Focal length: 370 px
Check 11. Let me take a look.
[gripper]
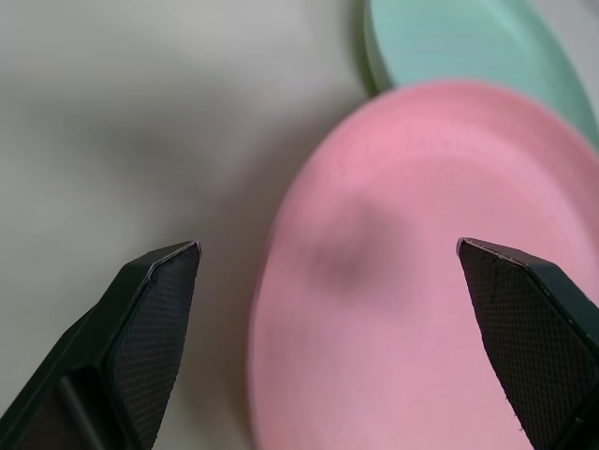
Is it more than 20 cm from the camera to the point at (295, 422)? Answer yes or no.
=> No
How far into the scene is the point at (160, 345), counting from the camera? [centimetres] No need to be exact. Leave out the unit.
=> 7
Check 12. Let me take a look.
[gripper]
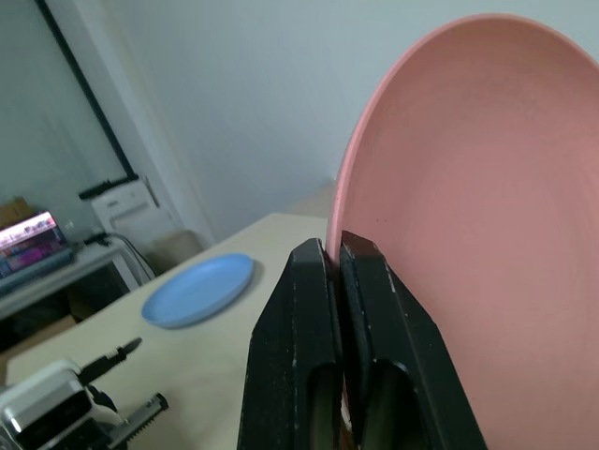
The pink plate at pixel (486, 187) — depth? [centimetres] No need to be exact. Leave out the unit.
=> 14
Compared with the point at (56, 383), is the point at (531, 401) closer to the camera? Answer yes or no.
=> Yes
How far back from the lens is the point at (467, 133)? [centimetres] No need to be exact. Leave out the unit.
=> 14
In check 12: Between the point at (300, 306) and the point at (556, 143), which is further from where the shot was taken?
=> point at (556, 143)
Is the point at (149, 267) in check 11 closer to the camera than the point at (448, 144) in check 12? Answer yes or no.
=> Yes
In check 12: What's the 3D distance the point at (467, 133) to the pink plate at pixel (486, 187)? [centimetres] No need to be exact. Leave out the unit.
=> 2
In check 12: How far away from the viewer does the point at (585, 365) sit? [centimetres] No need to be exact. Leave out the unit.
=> 14
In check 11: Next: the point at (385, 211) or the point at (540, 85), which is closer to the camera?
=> point at (385, 211)
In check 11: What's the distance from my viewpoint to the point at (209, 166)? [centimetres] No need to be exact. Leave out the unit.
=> 14
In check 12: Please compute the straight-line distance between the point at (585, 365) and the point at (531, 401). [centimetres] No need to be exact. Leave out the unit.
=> 3
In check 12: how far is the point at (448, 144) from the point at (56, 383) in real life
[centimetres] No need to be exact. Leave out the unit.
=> 26
